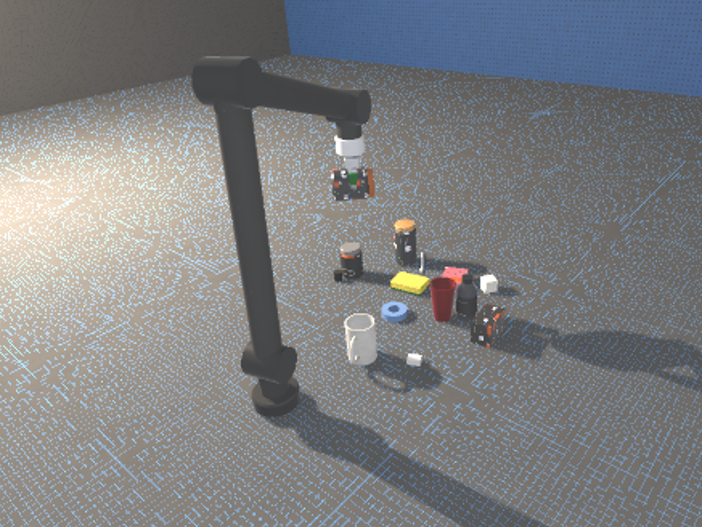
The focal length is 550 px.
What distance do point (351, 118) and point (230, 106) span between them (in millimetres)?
401

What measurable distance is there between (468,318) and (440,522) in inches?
23.15

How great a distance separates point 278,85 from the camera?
3.245 ft

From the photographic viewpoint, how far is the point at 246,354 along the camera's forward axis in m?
1.143

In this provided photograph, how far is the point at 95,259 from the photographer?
1889 millimetres

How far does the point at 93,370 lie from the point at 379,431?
73.0 cm

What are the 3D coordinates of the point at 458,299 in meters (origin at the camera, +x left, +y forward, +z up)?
(-0.277, 1.394, -0.093)

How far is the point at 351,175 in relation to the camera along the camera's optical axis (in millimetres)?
1303

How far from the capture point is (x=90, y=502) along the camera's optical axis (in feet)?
3.397

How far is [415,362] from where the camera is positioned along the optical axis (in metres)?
1.271

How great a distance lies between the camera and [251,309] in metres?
1.077

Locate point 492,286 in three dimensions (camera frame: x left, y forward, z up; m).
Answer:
(-0.395, 1.506, -0.065)

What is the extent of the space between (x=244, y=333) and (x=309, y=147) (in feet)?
5.092

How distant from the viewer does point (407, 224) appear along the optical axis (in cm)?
163.4

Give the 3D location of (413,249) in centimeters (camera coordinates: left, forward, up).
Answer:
(-19.1, 165.5, 4.1)

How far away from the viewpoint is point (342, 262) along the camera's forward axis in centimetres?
161.9

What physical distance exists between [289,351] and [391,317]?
365 mm
